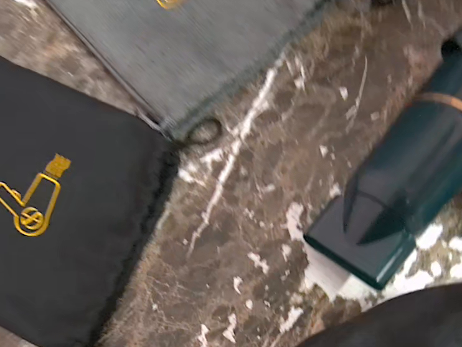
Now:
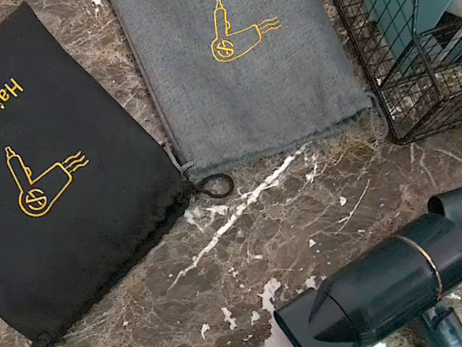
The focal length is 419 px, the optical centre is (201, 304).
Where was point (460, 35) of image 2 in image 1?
out of view
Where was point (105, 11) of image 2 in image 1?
[42, 10]
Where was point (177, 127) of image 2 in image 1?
[144, 89]
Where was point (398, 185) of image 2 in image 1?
[401, 50]
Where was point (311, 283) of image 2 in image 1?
[335, 191]
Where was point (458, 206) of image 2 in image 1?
out of view
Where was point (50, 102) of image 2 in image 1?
[15, 119]
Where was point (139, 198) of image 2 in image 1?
[129, 176]
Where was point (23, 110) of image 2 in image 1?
out of view
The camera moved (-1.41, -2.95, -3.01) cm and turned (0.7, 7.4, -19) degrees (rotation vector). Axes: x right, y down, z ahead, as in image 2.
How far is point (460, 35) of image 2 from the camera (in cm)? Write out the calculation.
Same point in image 1: out of view, so can't triangulate
Depth by eye ~ 39.7 cm
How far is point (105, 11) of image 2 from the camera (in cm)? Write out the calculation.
Same point in image 1: (42, 10)
Lens distortion: small, but non-square pixels can throw off triangulation
Depth by eye ~ 42.5 cm
